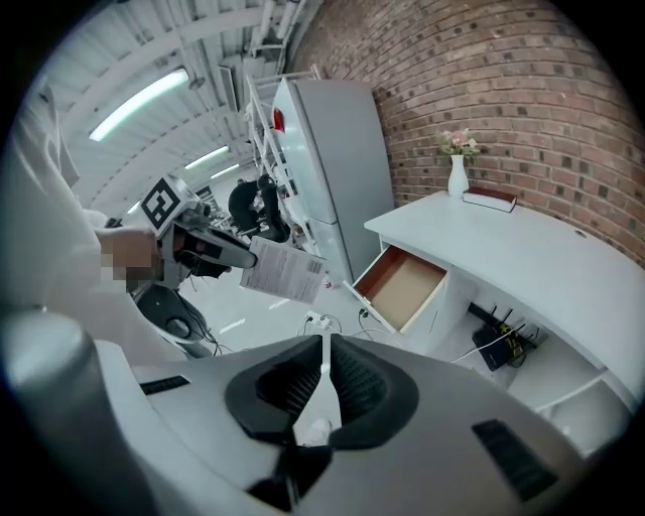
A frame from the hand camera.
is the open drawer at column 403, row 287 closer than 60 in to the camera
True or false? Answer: True
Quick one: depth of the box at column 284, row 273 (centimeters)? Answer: 24.3
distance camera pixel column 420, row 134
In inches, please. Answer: 27.6
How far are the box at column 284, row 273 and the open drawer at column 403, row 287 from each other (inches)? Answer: 22.9
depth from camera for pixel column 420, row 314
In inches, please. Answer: 17.3
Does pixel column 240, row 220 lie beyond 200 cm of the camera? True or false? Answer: True
